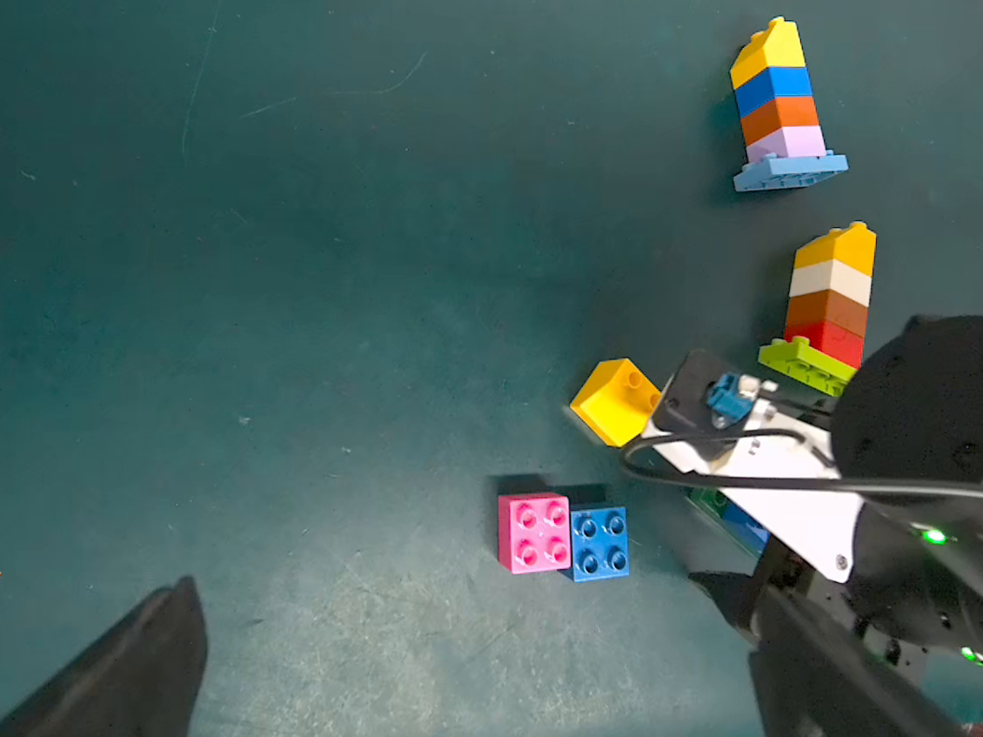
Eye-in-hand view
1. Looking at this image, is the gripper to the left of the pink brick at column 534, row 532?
yes
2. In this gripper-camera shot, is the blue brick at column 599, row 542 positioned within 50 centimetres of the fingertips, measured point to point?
yes
